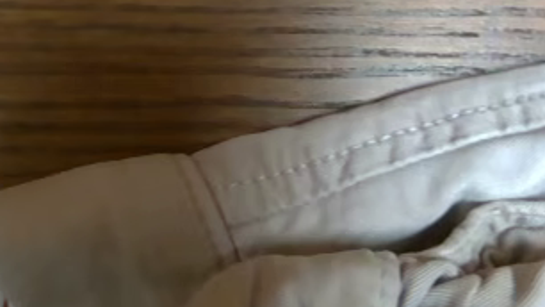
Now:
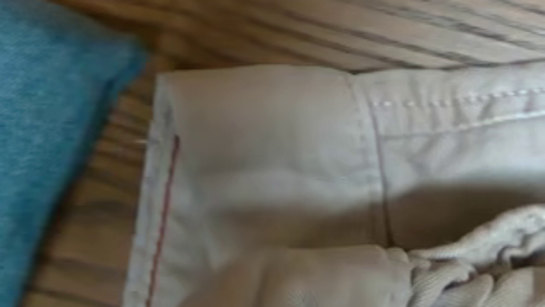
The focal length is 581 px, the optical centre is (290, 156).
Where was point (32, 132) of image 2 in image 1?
out of view
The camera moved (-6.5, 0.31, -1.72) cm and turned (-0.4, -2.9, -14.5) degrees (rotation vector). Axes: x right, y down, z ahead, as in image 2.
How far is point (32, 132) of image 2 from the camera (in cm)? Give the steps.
Same point in image 1: out of view, so can't triangulate
Estimated depth ~ 11.4 cm
